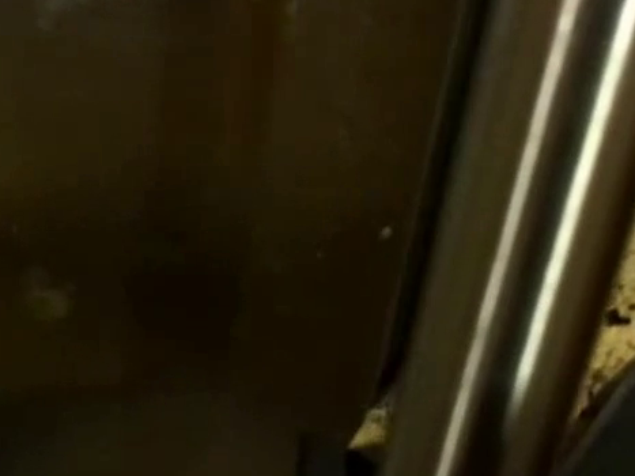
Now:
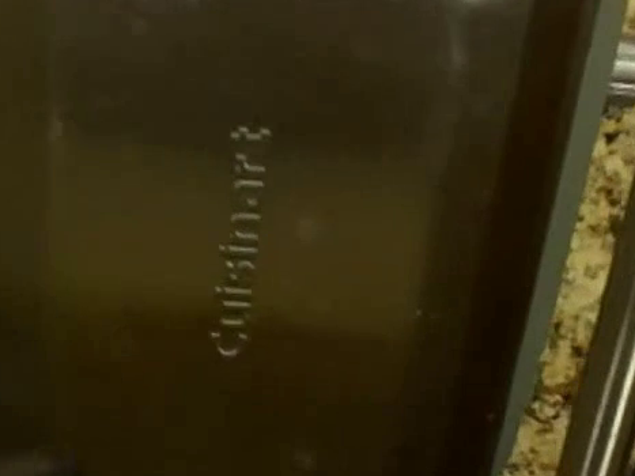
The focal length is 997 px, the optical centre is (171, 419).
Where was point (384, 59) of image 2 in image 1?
out of view
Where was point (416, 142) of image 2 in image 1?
out of view
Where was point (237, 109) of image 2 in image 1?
out of view
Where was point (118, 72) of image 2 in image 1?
out of view
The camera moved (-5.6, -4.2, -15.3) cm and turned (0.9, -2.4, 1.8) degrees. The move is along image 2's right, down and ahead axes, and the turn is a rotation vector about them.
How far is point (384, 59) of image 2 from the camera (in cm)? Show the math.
In image 1: out of view, so can't triangulate
Depth by eye: about 30.6 cm
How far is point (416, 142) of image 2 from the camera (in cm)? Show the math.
In image 1: out of view, so can't triangulate
Depth by eye: about 31.6 cm
